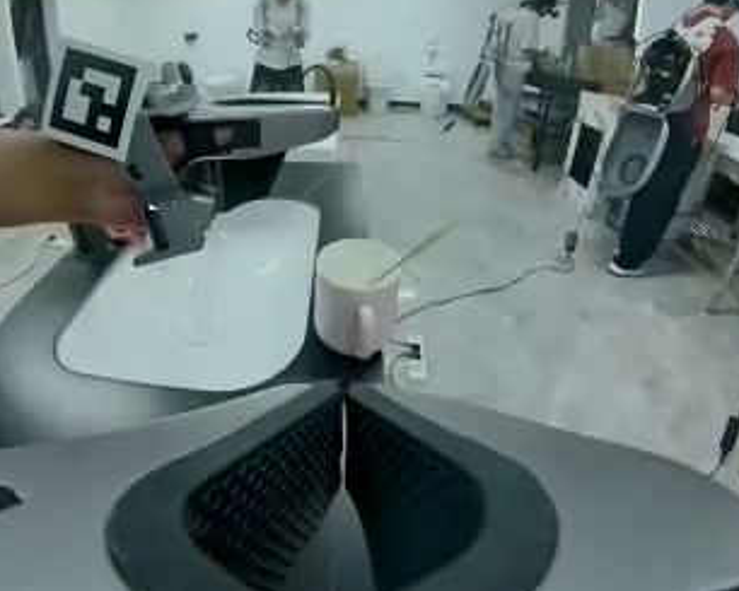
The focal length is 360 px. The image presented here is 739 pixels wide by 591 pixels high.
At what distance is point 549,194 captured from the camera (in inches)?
106.68

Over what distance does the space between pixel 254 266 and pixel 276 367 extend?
0.204 metres

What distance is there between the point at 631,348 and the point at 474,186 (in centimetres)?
170.4

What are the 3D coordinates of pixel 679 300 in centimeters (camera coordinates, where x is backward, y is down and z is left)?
(-174.8, 11.2, -170.9)

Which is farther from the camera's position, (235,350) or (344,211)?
(344,211)

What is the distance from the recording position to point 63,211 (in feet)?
0.630

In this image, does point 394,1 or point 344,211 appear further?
point 394,1

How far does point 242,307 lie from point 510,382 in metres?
1.225

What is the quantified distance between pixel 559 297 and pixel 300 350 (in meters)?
1.719

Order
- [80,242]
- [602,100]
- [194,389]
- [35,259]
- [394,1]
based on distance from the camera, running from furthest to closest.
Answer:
[394,1], [602,100], [35,259], [80,242], [194,389]

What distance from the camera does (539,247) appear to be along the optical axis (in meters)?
2.127

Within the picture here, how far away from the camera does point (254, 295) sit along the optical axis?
1.579ft

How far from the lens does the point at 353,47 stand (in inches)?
164.34

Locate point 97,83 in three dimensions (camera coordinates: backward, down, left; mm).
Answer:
(-155, -115, 159)

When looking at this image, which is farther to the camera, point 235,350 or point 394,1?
point 394,1

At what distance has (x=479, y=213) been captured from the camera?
244.0cm

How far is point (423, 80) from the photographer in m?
4.471

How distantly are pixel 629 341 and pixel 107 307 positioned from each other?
1.919m

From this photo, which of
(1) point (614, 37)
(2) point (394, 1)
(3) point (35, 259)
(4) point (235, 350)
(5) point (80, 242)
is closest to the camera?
(4) point (235, 350)

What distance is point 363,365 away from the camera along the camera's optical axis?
0.387 metres

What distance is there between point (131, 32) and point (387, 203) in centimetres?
486.6

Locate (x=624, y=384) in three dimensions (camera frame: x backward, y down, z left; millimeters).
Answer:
(-1382, 405, -1030)

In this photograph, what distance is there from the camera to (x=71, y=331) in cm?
38.2
